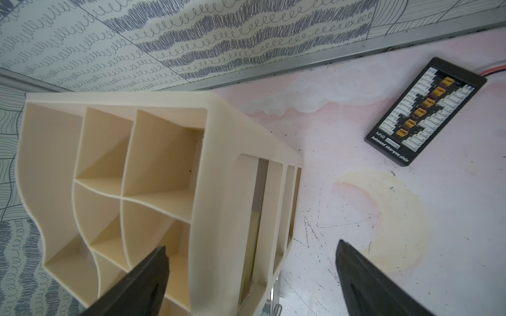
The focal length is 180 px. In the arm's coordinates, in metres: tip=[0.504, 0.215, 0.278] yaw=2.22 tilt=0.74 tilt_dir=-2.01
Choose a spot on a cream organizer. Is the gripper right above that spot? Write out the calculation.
Cream organizer: at (225, 153)
Where the gripper would land: (304, 209)
Error right in the picture ≈ -0.002 m
Error up in the picture ≈ 0.048 m
Picture right, in the arm's axes = (cos(yaw), sin(yaw)) = (cos(2.22), sin(2.22)) = (-0.605, 0.797)
Picture up, in the arm's axes = (-sin(yaw), cos(yaw)) = (-0.797, -0.605)
Move = error right * picture right + error up * picture up = -0.002 * (-0.605, 0.797) + 0.048 * (-0.797, -0.605) = (-0.037, -0.031) m
Goal = tip + move = (0.504, 0.215) + (-0.037, -0.031) = (0.467, 0.184) m
Distance to move = sqrt((-0.037)^2 + (-0.031)^2) = 0.048 m
Lined up (within 0.02 m)? 0.048 >= 0.02, so no
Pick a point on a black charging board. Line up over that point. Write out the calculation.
Black charging board: at (424, 111)
Where the gripper would land: (304, 209)
Error right in the picture ≈ 0.176 m
Error up in the picture ≈ 0.138 m
Picture right, in the arm's axes = (cos(yaw), sin(yaw)) = (cos(2.22), sin(2.22)) = (-0.605, 0.797)
Picture up, in the arm's axes = (-sin(yaw), cos(yaw)) = (-0.797, -0.605)
Move = error right * picture right + error up * picture up = 0.176 * (-0.605, 0.797) + 0.138 * (-0.797, -0.605) = (-0.216, 0.057) m
Goal = tip + move = (0.504, 0.215) + (-0.216, 0.057) = (0.288, 0.272) m
Distance to move = sqrt((-0.216)^2 + 0.057^2) = 0.223 m
Lined up before the move (within 0.02 m)? 0.223 >= 0.02, so no
